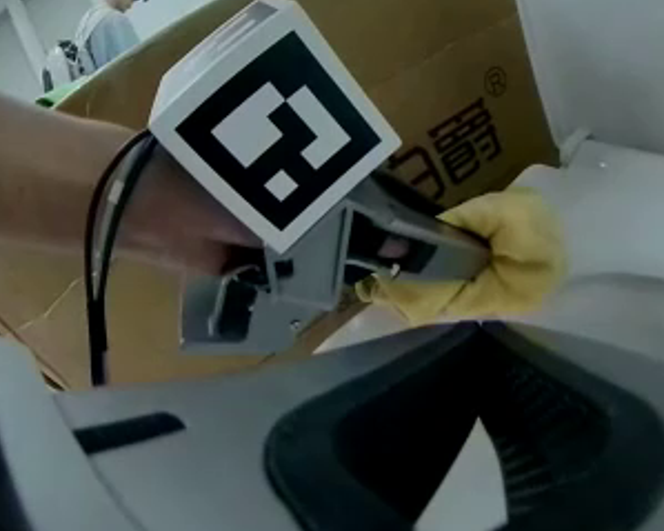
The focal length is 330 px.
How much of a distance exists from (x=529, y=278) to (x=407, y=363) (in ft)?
0.48

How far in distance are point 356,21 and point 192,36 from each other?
0.13 m

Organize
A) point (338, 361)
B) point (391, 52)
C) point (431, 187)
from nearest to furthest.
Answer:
point (338, 361) < point (391, 52) < point (431, 187)

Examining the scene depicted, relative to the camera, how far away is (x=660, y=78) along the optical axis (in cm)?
11.0

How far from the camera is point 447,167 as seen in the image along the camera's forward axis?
1.106ft

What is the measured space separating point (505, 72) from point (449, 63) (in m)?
0.08

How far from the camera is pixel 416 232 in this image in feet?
0.54

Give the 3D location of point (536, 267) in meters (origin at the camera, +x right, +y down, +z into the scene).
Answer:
(0.123, 0.007, 0.185)

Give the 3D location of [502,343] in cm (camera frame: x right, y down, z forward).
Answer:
(4.6, 2.5, 9.0)

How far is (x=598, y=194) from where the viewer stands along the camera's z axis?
6.98 inches

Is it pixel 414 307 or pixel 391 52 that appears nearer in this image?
pixel 414 307

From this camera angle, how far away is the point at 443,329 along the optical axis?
0.10 m

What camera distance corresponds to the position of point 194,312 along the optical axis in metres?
0.20

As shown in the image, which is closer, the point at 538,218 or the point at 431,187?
the point at 538,218

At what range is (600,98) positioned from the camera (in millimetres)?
164

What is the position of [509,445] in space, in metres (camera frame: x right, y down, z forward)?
(0.048, 0.059, 0.093)

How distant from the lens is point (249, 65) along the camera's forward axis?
10.1cm

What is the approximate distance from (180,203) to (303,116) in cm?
6.9

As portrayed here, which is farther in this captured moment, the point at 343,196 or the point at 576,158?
the point at 576,158

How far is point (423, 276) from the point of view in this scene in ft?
0.62

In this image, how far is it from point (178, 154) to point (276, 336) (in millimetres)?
112

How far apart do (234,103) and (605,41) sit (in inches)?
8.63

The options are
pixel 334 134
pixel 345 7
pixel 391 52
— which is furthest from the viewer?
pixel 391 52
